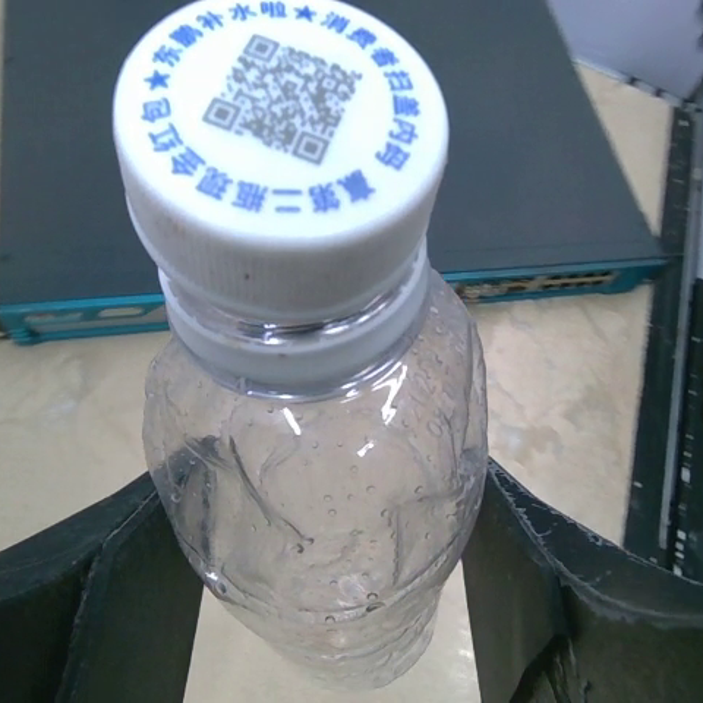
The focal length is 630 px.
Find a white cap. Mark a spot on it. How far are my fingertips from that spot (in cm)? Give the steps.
Where the fingertips would meet: at (338, 459), depth ≈ 14.8 cm
White cap: at (281, 116), depth ≈ 5.5 cm
Forward = object depth − fingertip depth = 5.5 − 14.8 = -9.3 cm
Right of the fingertips ≈ 0.0 cm
Down from the fingertips ≈ -4.5 cm
Distance = √(forward² + right² + down²) = √((-9.3)² + 0.0² + (-4.5)²) = 10.3 cm
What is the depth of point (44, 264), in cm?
35.9
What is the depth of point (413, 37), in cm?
50.7
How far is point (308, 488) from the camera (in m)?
0.08
